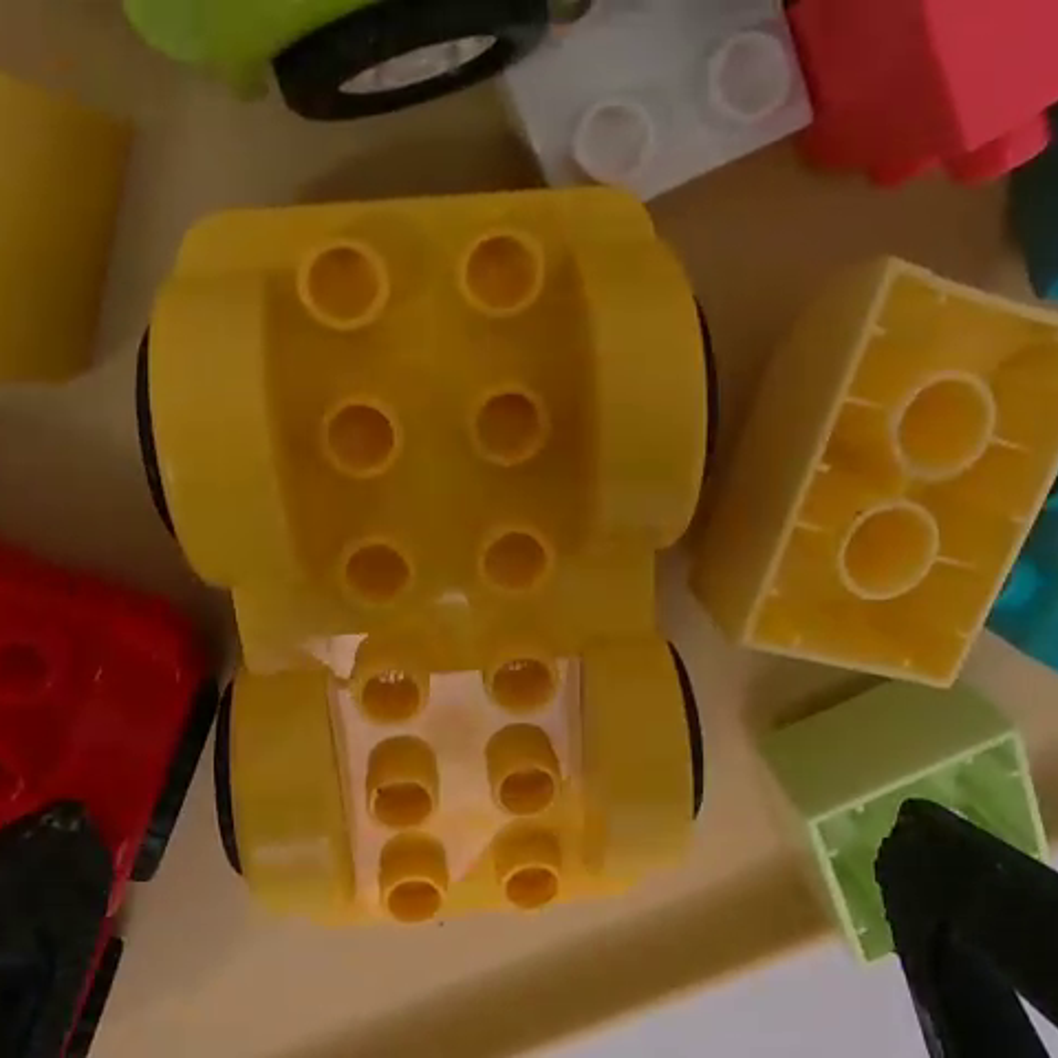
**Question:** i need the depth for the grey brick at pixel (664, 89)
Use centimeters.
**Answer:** Close to 9.7 centimeters.

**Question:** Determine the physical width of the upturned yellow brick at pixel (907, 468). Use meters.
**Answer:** I'd say 0.036 meters.

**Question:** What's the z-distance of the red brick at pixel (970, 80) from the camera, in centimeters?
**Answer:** The depth is 8.0 centimeters.

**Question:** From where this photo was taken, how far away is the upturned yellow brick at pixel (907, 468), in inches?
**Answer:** 4.1 inches, roughly.

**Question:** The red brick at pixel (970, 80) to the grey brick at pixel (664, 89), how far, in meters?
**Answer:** roughly 0.032 meters

